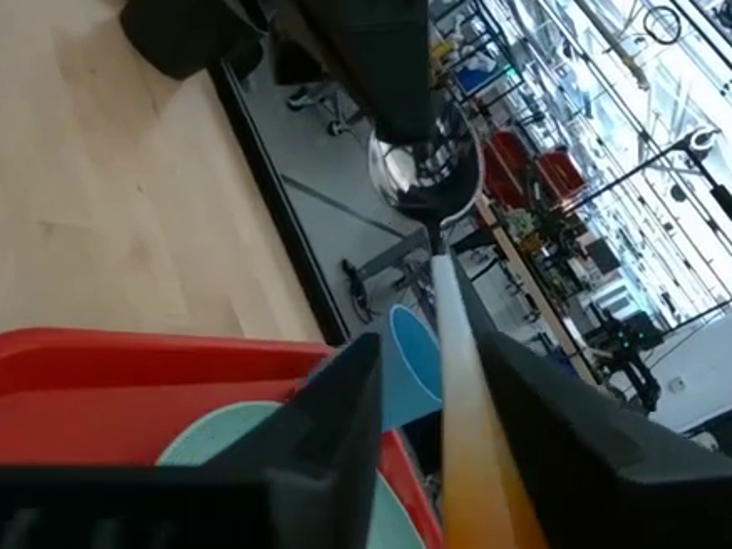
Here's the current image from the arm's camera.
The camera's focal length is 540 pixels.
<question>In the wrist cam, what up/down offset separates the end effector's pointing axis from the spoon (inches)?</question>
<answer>Up: 1.0 inches.</answer>
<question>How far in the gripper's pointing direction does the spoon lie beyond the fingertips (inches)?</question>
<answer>2.2 inches.</answer>
